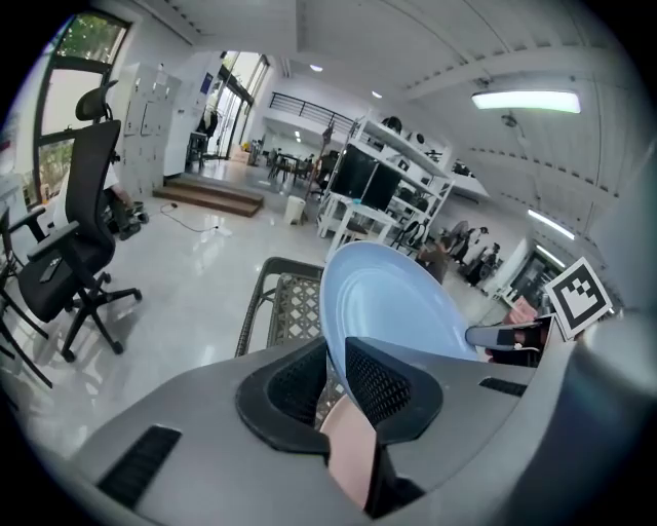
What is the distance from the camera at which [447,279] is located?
10.543ft

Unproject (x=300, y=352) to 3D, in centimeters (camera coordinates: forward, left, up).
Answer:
(7.8, 1.9, -5.1)

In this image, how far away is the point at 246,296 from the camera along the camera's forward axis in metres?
1.046

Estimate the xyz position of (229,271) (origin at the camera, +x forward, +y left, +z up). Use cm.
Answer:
(114.8, 86.6, -8.1)

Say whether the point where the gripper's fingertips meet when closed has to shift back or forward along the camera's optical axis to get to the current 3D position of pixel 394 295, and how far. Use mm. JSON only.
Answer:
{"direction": "forward", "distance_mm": 55}

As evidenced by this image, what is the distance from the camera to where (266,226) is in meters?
2.008

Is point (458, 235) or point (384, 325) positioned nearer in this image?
point (384, 325)

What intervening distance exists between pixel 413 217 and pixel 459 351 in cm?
334.4

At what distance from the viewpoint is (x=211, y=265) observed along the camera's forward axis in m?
1.110

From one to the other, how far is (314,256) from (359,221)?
98.7cm

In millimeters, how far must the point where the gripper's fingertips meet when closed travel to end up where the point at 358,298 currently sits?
43

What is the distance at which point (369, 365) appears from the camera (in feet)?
0.247

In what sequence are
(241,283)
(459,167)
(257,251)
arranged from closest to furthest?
1. (241,283)
2. (257,251)
3. (459,167)

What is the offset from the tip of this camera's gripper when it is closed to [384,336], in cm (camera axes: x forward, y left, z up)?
(2.9, -4.1, -1.9)

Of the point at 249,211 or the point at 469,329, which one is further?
the point at 249,211

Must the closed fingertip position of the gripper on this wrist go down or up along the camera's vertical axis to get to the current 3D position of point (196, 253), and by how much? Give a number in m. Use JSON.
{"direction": "up", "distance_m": 0.132}

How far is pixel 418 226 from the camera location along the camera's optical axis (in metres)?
2.187

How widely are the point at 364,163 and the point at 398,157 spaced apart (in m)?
1.326

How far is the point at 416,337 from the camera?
14.9 centimetres

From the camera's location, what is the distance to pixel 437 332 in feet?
0.513

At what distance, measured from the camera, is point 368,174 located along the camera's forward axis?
1.429m

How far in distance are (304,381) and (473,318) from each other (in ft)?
11.377

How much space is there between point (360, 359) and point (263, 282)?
0.345 meters

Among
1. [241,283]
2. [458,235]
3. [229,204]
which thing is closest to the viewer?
[241,283]

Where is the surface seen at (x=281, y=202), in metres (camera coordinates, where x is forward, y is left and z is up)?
(2.604, 0.929, 1.058)

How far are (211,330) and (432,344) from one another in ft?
3.512

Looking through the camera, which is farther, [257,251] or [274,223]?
[274,223]
